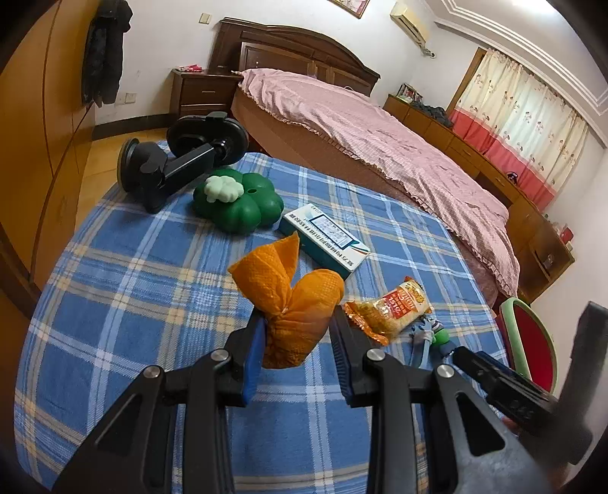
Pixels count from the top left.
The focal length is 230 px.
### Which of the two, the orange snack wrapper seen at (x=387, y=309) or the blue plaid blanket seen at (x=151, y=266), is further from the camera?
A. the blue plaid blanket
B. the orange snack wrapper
B.

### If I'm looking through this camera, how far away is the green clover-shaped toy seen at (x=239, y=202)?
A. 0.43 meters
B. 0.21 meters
B.

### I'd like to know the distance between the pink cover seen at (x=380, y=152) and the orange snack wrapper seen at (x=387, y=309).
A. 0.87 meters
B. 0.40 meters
A.

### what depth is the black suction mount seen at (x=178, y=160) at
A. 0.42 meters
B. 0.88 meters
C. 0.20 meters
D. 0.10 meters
C.

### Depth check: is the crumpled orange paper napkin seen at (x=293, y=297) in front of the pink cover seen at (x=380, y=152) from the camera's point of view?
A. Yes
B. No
A.

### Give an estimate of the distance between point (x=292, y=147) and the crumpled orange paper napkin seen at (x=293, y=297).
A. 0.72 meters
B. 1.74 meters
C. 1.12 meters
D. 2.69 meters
C.

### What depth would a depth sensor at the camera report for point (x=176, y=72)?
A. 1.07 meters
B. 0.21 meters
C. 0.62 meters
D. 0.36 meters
A.

